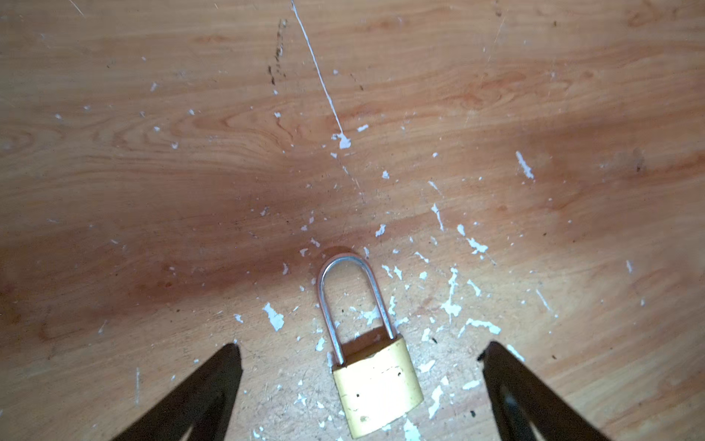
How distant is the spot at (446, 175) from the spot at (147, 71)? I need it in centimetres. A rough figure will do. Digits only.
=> 25
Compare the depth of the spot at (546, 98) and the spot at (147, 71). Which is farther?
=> spot at (546, 98)
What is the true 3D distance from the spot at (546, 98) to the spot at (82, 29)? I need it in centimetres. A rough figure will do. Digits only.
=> 41
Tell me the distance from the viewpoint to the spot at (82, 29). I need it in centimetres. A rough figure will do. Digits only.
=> 19
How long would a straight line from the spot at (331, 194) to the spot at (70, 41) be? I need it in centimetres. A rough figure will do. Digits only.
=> 22
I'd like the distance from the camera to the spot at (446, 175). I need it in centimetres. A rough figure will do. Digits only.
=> 22
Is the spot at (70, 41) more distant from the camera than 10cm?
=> yes
